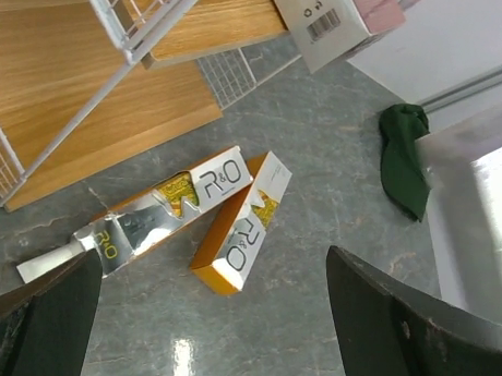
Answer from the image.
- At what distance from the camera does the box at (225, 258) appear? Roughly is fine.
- 0.45 m.
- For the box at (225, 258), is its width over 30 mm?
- Yes.
